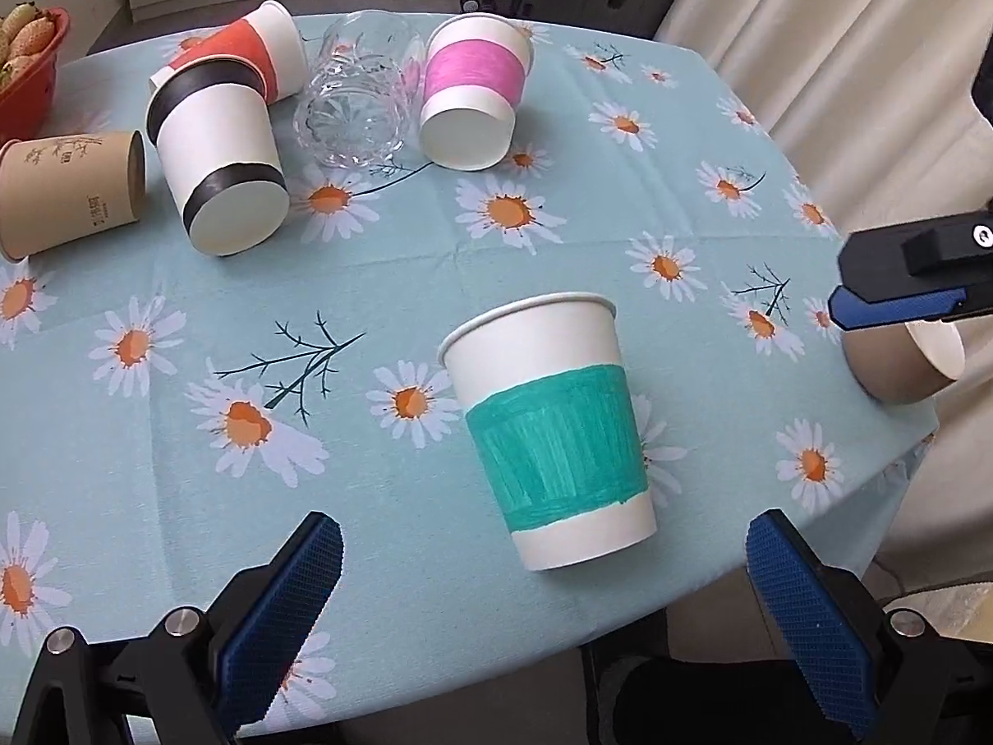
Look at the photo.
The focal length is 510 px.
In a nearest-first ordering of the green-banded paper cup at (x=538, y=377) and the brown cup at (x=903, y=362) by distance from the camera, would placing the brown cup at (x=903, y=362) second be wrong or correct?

Correct

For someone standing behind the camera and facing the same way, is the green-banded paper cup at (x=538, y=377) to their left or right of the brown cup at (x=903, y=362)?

Left

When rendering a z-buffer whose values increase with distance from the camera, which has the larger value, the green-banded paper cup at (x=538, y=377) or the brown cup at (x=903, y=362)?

The brown cup

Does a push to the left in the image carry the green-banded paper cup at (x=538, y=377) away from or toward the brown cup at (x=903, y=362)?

Away from

